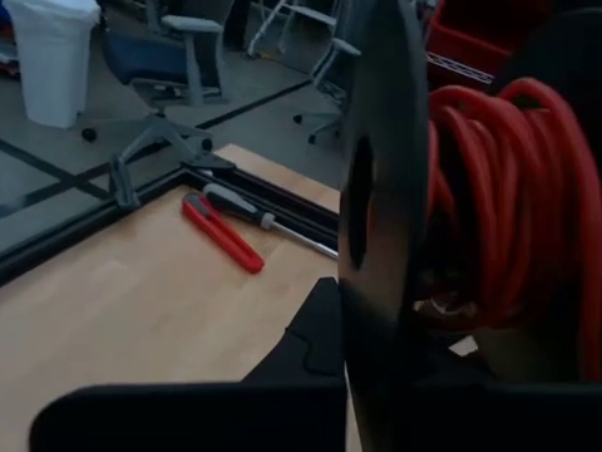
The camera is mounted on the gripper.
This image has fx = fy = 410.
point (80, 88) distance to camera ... 87 inches
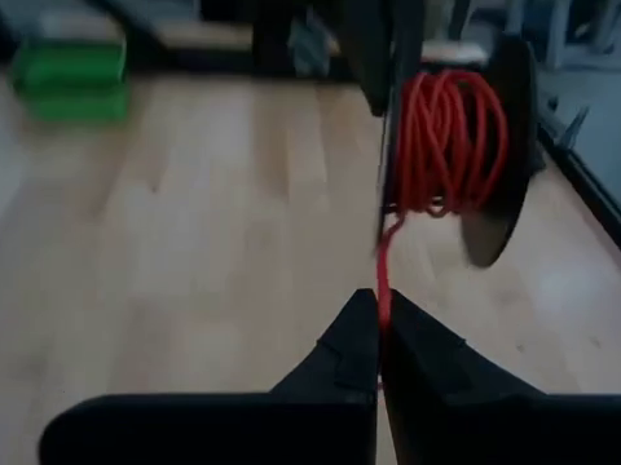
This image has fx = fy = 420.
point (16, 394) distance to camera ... 11 inches
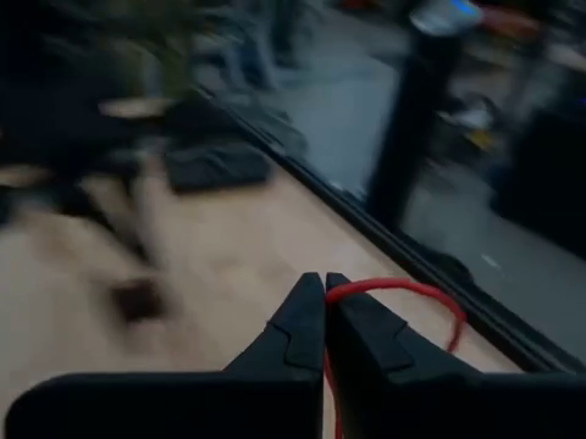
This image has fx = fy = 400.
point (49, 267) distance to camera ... 18 inches
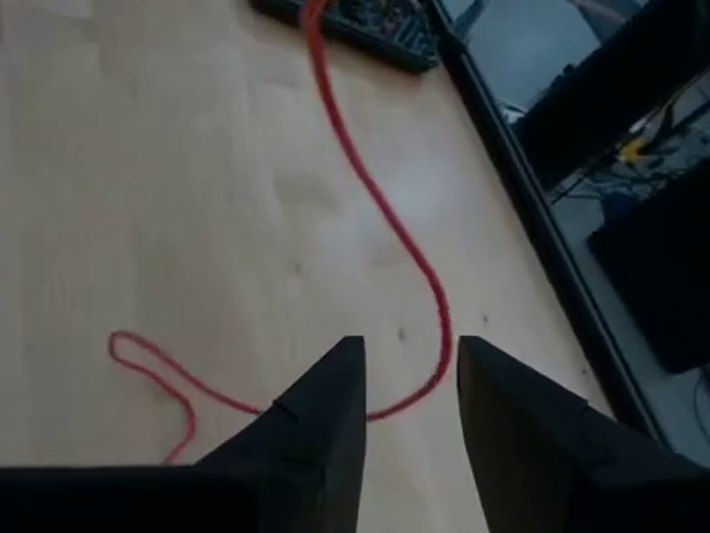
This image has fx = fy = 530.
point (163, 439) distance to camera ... 8 inches
